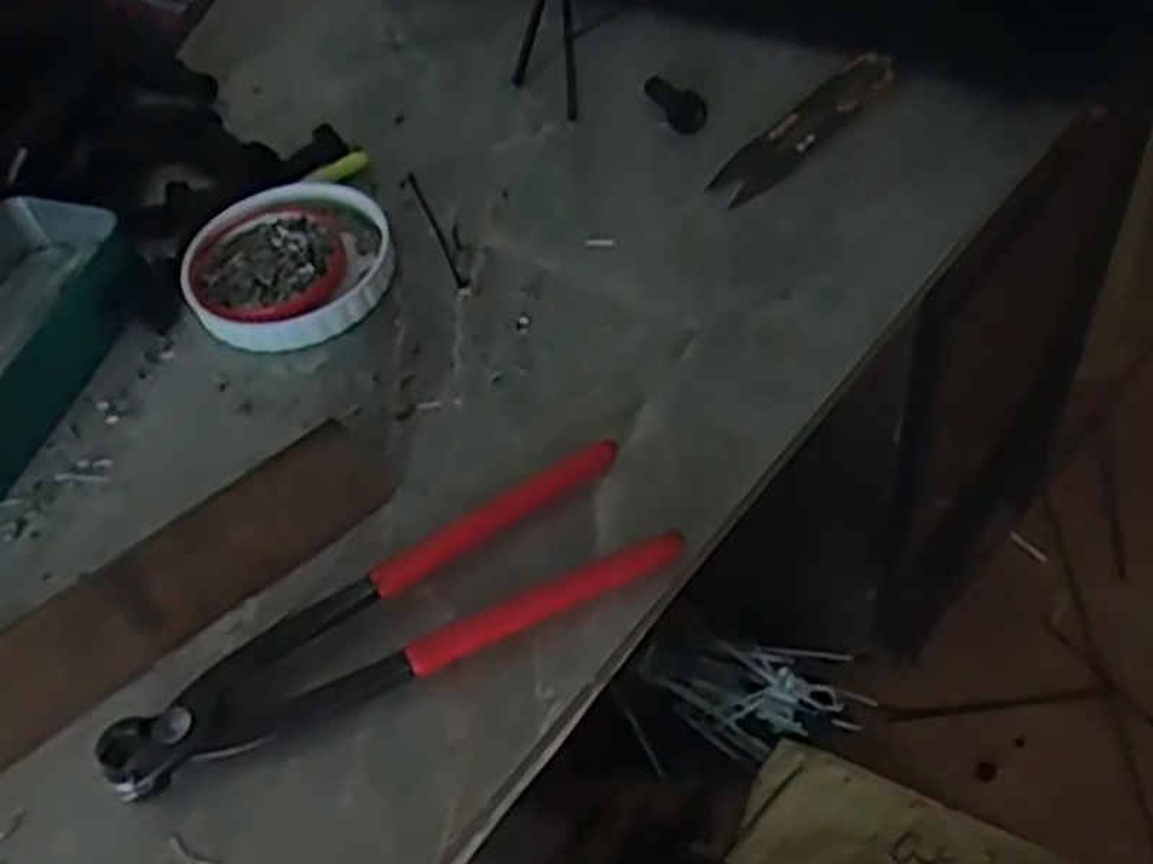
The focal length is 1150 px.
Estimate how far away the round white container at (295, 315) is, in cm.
49.9
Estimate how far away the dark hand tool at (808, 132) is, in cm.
53.0
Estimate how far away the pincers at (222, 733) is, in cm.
39.0
